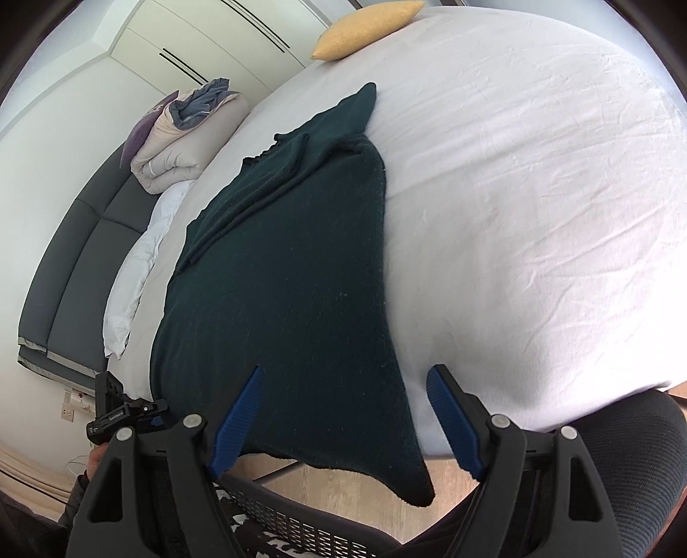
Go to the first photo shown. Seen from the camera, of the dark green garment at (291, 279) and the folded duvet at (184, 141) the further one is the folded duvet.
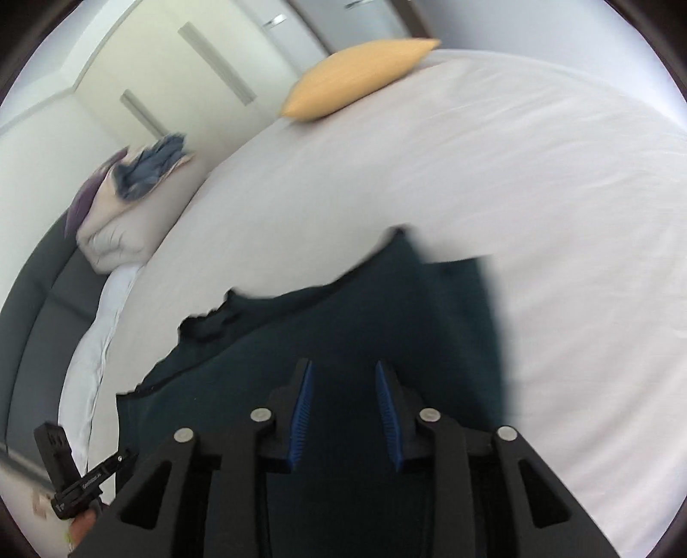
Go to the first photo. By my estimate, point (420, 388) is 12 cm from the camera.
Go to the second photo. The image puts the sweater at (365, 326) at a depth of 15 cm.
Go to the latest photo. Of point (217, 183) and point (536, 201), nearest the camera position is point (536, 201).
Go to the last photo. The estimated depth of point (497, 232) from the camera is 15 cm.
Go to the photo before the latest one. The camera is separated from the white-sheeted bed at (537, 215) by 11 cm.
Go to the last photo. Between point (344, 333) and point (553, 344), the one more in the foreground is point (553, 344).
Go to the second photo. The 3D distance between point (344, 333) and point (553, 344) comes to 12 cm.
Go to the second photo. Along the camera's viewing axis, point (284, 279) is 26 cm out.
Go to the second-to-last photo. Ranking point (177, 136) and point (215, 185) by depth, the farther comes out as point (177, 136).
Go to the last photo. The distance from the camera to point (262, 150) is 85 cm.
